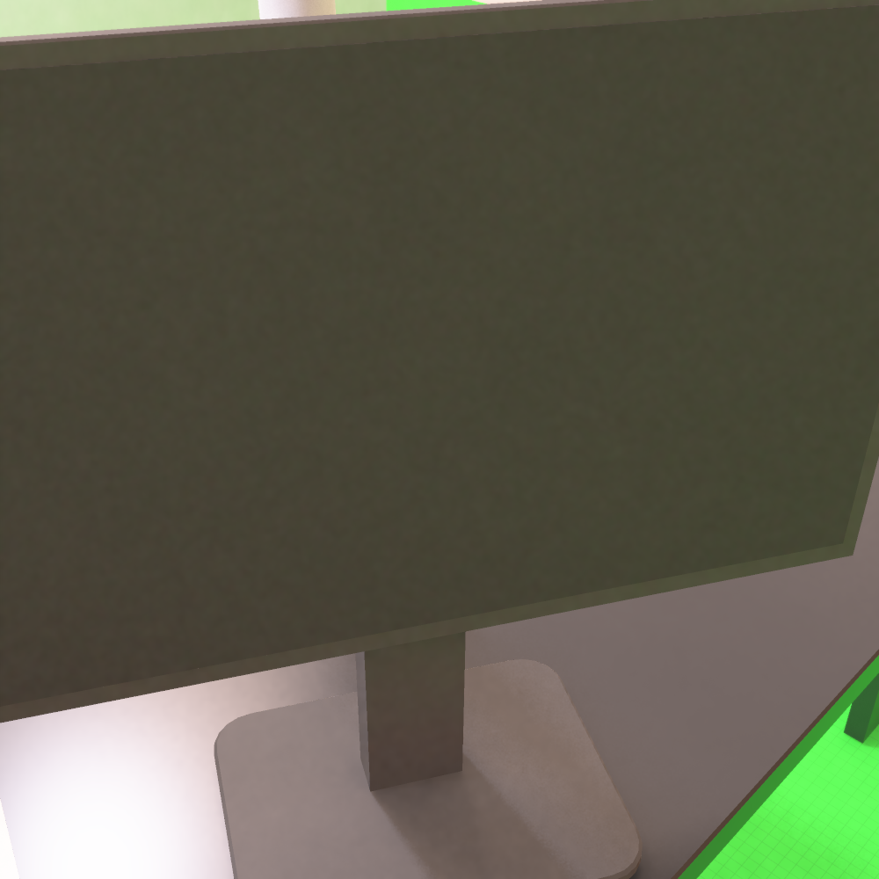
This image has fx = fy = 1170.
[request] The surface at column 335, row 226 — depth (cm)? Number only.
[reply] 46.3
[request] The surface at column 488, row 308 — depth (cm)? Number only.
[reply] 50.3
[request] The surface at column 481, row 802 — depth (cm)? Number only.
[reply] 66.4
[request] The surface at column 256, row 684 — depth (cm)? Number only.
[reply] 75.2
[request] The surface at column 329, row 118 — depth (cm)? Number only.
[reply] 43.8
